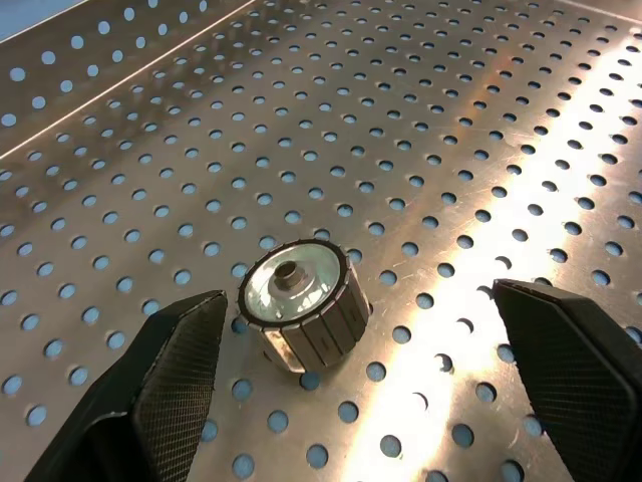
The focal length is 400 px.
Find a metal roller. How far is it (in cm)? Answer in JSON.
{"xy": [302, 296], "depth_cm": 11.5}
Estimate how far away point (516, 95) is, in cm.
21.1
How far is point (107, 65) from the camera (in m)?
0.229
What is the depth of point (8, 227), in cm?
18.2
